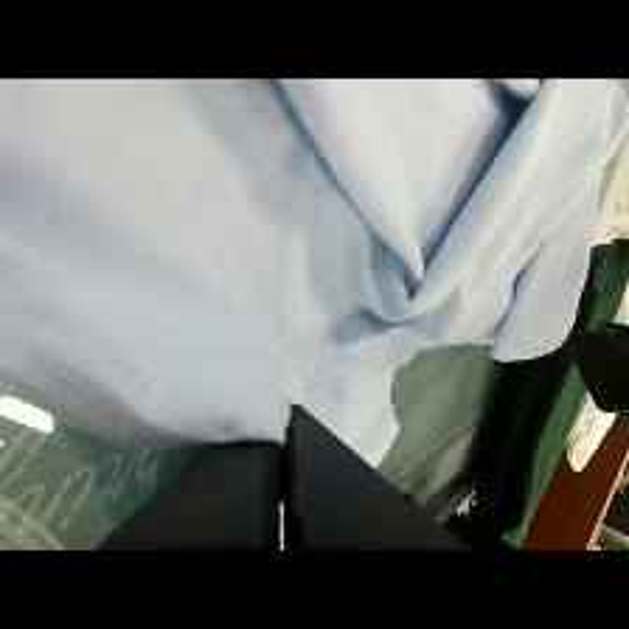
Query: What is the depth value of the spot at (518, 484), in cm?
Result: approx. 63.5 centimeters
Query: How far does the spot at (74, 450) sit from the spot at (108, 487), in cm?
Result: approx. 2.4 centimeters
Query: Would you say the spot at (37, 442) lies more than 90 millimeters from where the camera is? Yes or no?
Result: yes
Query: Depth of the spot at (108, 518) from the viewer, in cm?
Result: approx. 22.3 centimeters
